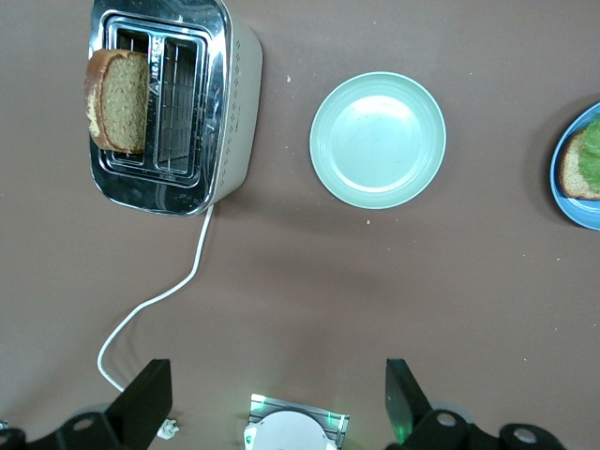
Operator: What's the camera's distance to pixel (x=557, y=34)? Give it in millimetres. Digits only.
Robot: 495
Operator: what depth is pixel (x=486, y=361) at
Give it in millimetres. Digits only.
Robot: 651
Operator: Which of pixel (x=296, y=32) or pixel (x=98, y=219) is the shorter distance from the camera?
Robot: pixel (x=296, y=32)
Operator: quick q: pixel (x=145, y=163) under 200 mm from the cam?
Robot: Nope
